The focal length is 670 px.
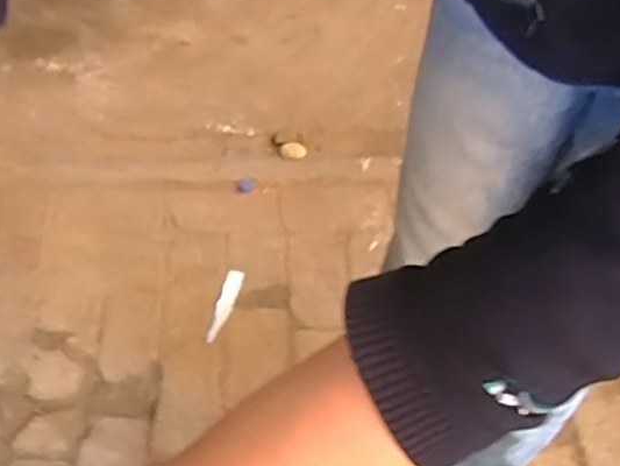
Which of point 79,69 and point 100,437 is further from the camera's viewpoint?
point 79,69

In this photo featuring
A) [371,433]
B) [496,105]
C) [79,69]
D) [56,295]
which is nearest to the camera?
[371,433]

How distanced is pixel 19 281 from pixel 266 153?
1.963ft

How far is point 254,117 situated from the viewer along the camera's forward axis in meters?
1.568

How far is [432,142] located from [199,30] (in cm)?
118.2

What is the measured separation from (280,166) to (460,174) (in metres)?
0.836

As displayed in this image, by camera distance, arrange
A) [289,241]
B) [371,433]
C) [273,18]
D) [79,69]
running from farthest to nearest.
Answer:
1. [273,18]
2. [79,69]
3. [289,241]
4. [371,433]

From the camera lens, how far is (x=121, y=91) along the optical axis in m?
1.564

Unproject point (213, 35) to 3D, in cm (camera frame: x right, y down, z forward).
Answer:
(-24.5, -48.8, 172.0)

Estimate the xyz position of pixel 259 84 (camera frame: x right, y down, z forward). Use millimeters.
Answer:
(-122, -347, 1631)

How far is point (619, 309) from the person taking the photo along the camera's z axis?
248 mm

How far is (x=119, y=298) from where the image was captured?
1268 millimetres

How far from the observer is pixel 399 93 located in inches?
65.08

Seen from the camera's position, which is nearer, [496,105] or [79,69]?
[496,105]

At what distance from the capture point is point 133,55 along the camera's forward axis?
1.640 metres

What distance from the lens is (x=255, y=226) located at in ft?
4.636

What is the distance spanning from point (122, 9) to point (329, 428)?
1562 millimetres

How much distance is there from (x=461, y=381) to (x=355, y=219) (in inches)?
45.25

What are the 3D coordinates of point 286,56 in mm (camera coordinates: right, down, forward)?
(-62, -427, 1707)

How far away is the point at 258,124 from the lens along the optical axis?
1.556m

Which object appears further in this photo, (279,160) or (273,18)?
(273,18)

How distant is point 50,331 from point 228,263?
372 mm

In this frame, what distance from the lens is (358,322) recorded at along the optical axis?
1.027 ft
